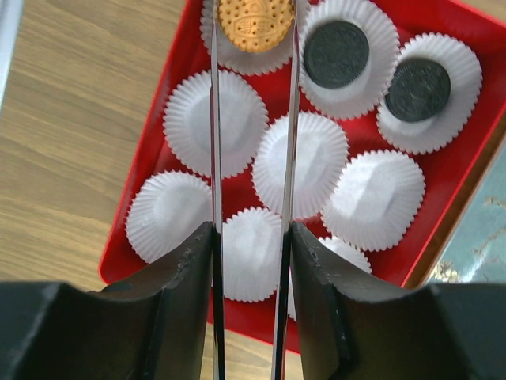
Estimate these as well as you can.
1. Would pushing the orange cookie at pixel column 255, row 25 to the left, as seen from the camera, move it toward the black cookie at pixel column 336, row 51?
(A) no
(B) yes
(A) no
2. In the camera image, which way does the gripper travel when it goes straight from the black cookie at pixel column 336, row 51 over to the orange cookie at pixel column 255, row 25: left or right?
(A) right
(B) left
(B) left
